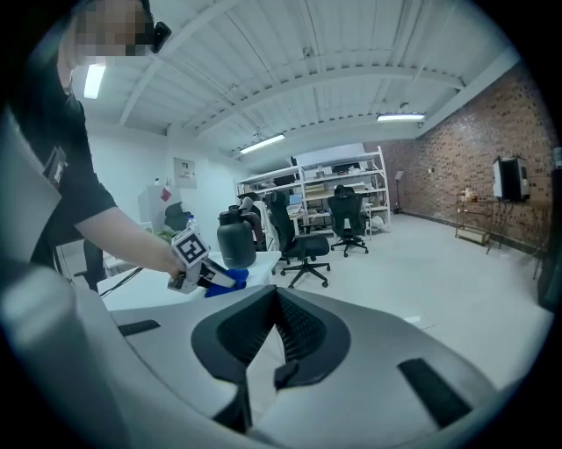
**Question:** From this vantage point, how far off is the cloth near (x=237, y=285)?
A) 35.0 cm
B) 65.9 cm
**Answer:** A

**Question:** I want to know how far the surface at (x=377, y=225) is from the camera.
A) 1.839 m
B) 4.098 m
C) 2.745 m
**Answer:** C

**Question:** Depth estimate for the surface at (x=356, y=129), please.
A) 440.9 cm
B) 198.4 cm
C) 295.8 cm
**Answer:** C

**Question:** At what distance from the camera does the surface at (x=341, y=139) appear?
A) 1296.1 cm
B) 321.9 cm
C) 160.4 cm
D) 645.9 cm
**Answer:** B

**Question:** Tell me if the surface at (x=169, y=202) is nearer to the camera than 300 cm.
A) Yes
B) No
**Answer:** A

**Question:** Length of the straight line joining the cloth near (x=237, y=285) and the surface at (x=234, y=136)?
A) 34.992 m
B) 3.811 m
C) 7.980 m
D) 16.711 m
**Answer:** B

